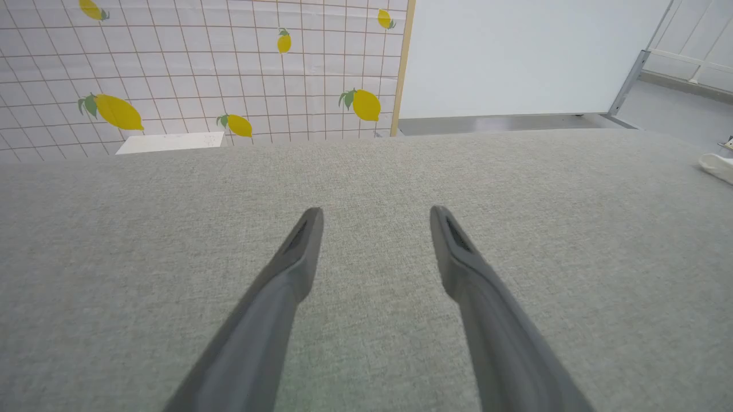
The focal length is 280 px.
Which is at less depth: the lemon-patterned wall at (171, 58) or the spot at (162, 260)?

The spot at (162, 260)

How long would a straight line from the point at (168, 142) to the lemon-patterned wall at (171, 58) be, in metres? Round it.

0.19 meters

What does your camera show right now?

I see my two dark gripper fingers over a mostly bare grey surface, with a white gridded backdrop decorated with yellow lemons behind it.

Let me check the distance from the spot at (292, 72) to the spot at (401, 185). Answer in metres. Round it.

0.59 meters

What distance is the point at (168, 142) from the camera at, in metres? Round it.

0.67 meters

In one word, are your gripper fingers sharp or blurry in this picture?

Blurry

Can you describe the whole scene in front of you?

A wide grey, fabric-like surface fills most of my view, with my two gripper fingers reaching in from the bottom and nothing between them. Behind it on the left is a white backdrop with grid lines and yellow lemons with green leaves, and to its right is a plain white panel. Part of a white object shows at the right edge.

